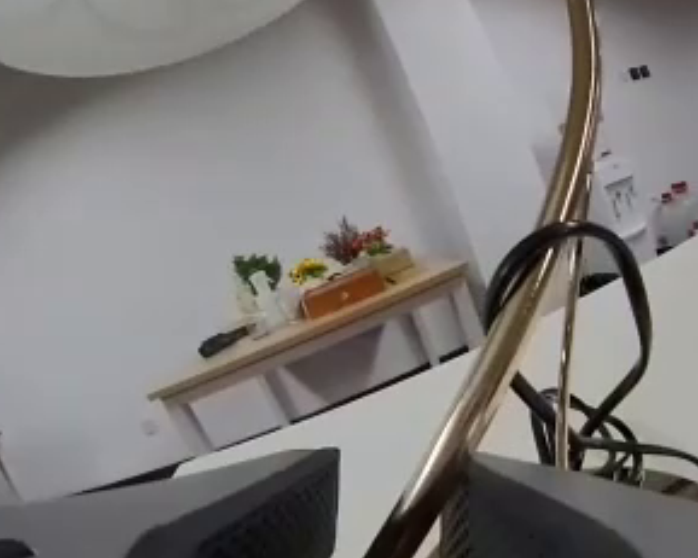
<question>Give me the depth of the surface at (189, 317).</question>
<answer>2.03 m</answer>
<question>In the actual world, the surface at (194, 134) is how far from the surface at (291, 54)?</question>
<answer>0.72 m</answer>
<question>Where along the depth axis is the surface at (353, 129), counting from the camera?</question>
<answer>2.00 m</answer>
<question>What's the range from the camera to the surface at (291, 54)?</question>
<answer>1.91 m</answer>
<question>how far away is the surface at (445, 165) from the camera in this shot</question>
<answer>1.80 m</answer>
<question>I need to know: is the surface at (390, 105) over 4.1 m from the camera?</question>
<answer>No</answer>
